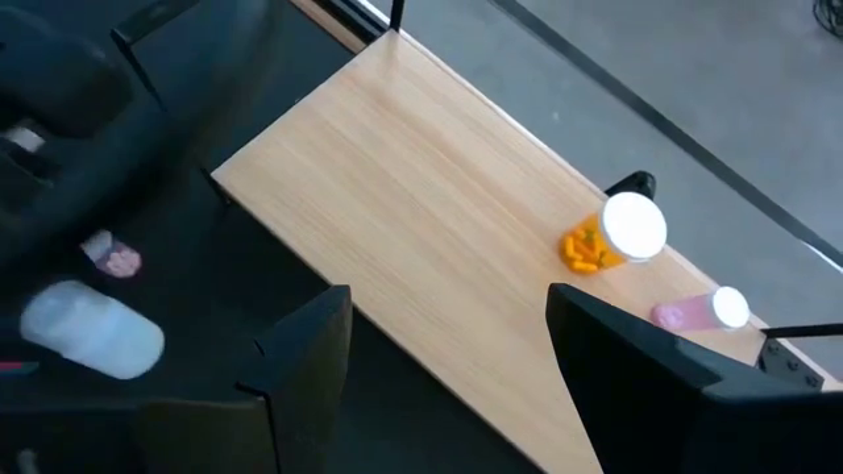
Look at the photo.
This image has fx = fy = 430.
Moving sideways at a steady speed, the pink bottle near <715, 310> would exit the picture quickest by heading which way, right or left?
right
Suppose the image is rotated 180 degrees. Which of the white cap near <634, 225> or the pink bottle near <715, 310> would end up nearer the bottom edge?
the white cap
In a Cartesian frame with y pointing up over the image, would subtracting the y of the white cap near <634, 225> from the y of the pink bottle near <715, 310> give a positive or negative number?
negative
